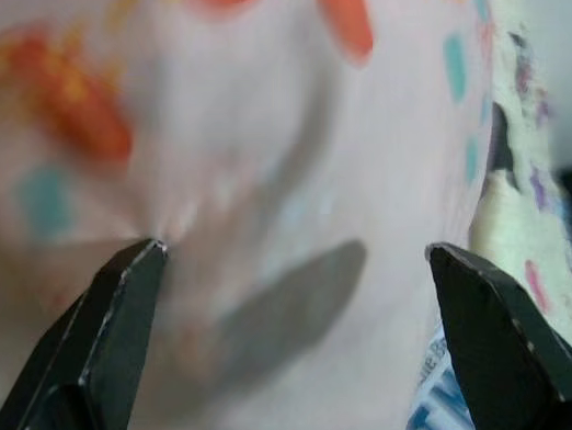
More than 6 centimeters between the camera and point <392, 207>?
Yes.
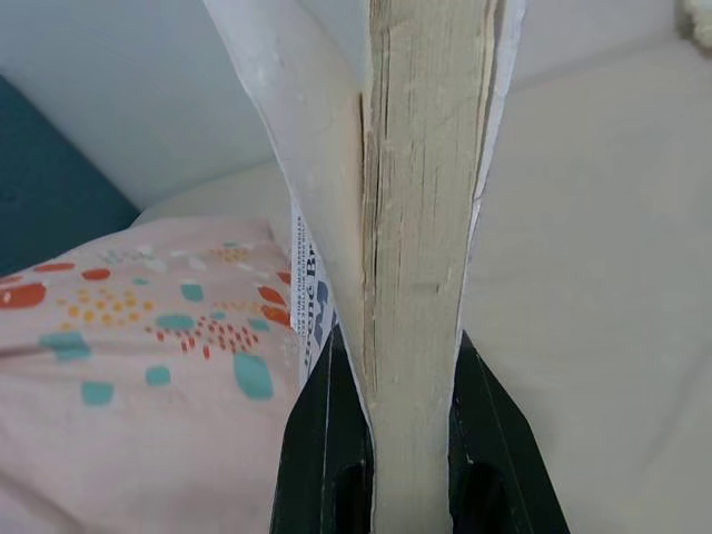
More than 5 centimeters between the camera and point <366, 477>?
Yes.
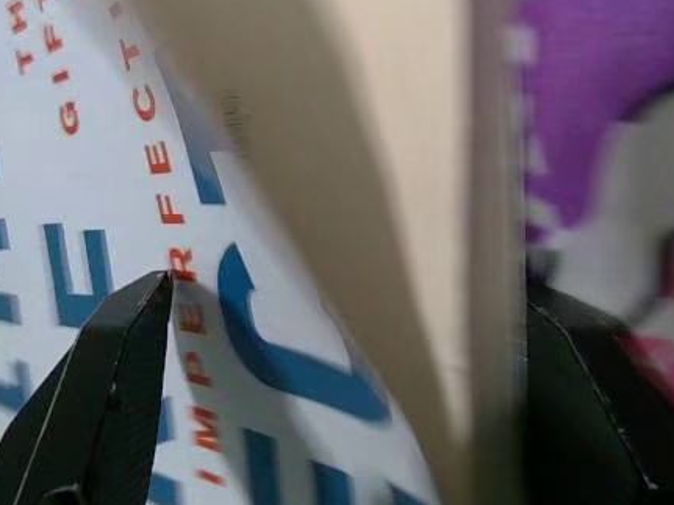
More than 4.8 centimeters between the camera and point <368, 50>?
Yes.
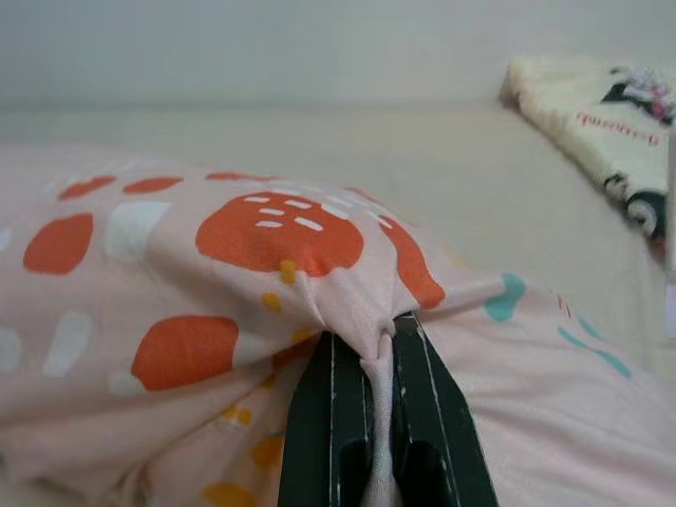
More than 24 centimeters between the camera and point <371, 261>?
No.
